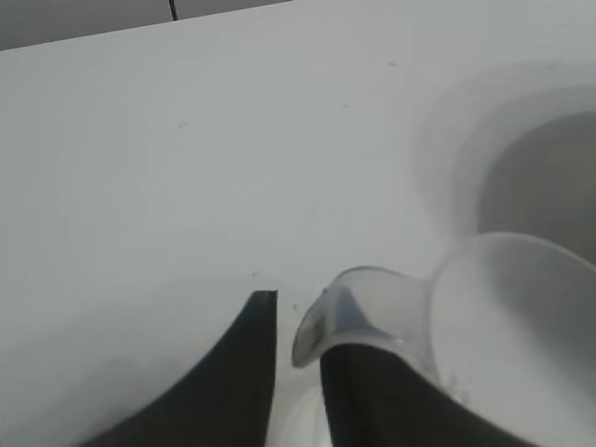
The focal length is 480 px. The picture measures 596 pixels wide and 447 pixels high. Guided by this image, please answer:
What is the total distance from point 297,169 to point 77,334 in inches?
5.21

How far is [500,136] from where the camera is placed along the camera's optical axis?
27.9 centimetres

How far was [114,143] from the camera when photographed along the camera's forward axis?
27.7 cm

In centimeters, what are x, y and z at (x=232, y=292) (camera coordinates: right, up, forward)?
(-3.2, -3.6, 21.4)

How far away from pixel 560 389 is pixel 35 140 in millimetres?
289

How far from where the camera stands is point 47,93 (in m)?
0.305

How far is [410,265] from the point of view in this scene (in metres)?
0.222

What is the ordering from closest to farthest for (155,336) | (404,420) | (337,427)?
(404,420) < (337,427) < (155,336)

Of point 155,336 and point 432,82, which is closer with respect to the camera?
point 155,336

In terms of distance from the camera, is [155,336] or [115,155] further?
[115,155]

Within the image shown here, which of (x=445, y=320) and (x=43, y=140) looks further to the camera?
(x=43, y=140)

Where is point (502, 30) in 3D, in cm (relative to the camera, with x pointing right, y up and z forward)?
(14.5, 13.2, 35.4)

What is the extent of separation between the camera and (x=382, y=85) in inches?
12.32

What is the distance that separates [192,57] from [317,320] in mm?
215

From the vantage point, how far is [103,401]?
0.184 metres

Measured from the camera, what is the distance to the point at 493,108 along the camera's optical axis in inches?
11.65

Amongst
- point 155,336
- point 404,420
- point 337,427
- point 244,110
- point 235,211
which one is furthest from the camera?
point 244,110

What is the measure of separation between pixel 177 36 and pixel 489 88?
218 millimetres

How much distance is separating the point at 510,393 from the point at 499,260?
62mm

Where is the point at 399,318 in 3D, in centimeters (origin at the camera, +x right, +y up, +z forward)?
(4.0, -4.6, 20.4)

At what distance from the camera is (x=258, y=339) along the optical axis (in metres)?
0.093

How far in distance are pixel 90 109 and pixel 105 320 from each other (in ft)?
0.489

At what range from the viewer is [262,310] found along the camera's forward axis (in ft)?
0.347
